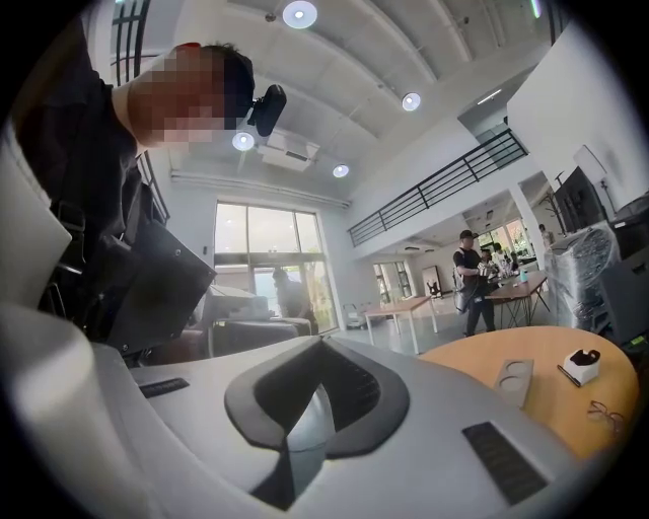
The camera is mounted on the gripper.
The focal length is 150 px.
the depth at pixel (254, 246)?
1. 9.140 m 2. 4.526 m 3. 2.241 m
2
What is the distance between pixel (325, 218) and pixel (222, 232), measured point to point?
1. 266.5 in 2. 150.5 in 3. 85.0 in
2
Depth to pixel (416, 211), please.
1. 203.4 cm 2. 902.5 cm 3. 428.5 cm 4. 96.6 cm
3
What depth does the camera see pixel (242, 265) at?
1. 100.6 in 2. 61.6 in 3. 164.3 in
3
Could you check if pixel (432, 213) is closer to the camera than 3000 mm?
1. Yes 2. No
2
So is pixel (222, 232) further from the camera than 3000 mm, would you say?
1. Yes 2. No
1
